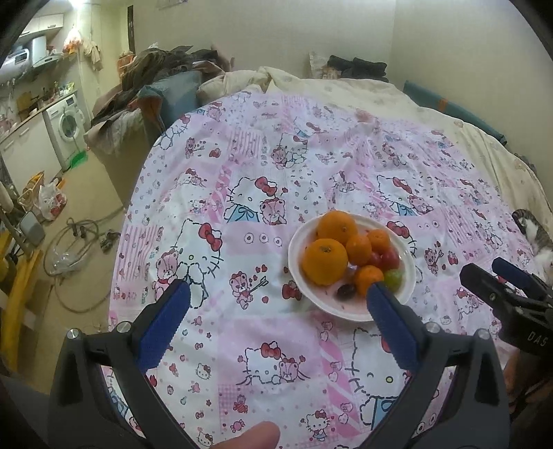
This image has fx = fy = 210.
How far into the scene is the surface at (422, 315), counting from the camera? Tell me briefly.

The surface at (422, 315) sits 24 cm from the camera.

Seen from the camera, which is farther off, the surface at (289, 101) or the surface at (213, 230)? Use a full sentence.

Between the surface at (289, 101) and the surface at (213, 230), the more distant from the lens is the surface at (289, 101).

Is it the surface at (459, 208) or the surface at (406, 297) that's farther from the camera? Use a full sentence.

Of the surface at (459, 208) and the surface at (406, 297), the one sitting further away is the surface at (459, 208).

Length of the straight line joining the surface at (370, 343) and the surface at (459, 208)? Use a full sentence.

The 3D distance between the surface at (370, 343) and the surface at (459, 208) comes to 41 cm.

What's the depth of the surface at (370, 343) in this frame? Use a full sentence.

The distance between the camera and the surface at (370, 343) comes out to 22 cm.

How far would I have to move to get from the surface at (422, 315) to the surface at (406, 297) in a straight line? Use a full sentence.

A string stretched from the surface at (422, 315) to the surface at (406, 297) would measure 5 cm.

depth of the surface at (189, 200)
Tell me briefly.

The camera depth at the surface at (189, 200) is 34 cm.

